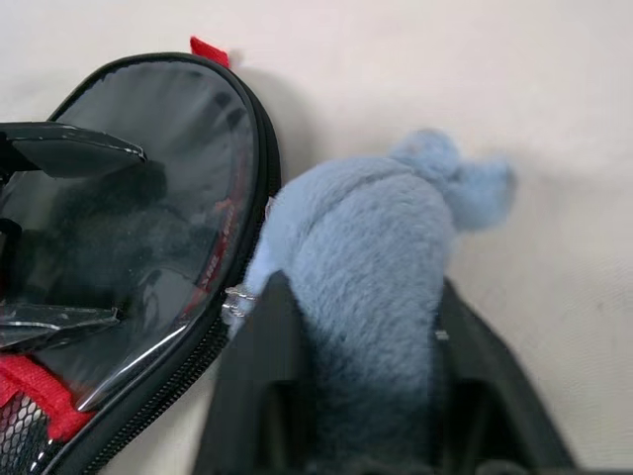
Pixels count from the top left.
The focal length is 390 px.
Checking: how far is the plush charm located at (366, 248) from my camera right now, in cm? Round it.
around 7cm

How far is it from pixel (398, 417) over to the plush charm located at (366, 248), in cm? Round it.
around 3cm

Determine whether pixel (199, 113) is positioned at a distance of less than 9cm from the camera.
nope

